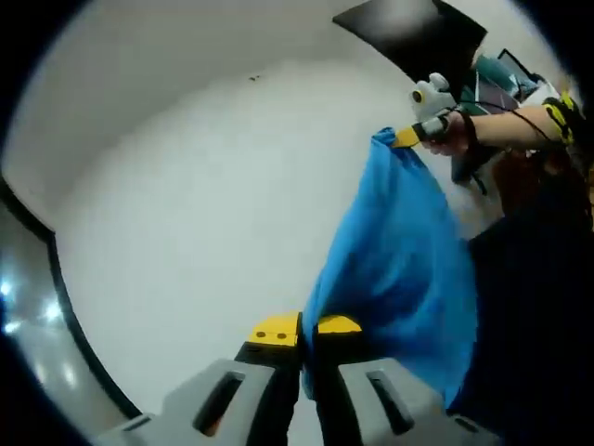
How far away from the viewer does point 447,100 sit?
0.197 m

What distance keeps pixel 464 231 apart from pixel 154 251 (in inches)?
59.92

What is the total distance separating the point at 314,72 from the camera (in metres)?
1.274

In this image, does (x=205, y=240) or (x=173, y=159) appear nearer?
(x=205, y=240)

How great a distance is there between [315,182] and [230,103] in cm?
74.5

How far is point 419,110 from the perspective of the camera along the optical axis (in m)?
0.246

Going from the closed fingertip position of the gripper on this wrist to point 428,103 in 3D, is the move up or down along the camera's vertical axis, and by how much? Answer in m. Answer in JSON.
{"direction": "up", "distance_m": 0.240}

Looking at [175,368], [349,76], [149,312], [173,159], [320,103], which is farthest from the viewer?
[349,76]

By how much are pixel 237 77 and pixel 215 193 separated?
107.7 cm

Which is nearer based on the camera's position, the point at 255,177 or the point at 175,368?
the point at 175,368

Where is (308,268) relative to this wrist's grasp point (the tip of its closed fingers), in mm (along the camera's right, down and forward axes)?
(25, 92, 501)

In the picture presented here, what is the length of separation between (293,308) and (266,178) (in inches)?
19.08

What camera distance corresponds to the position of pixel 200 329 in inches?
18.66

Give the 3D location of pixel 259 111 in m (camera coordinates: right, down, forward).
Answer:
(-0.233, -0.617, 0.946)

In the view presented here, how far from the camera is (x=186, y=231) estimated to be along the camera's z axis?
600 mm

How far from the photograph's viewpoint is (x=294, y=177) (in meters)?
0.772

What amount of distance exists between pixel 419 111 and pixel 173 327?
814 millimetres

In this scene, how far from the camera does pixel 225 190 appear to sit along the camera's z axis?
697 mm

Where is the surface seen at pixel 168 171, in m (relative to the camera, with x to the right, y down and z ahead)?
(-0.578, -0.227, 0.692)

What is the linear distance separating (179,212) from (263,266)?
14.68 inches

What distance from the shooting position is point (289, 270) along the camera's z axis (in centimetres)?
61.0

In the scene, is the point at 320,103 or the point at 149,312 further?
the point at 320,103

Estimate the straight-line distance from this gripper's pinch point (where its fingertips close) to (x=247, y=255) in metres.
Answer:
0.516

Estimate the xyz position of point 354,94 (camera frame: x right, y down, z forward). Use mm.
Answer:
(390, -959, 1195)

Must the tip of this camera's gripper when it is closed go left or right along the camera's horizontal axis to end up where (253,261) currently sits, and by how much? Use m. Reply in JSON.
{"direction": "left", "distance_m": 0.148}

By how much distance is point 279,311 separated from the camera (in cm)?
54.8

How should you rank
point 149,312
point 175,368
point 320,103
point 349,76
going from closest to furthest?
point 175,368 < point 149,312 < point 320,103 < point 349,76
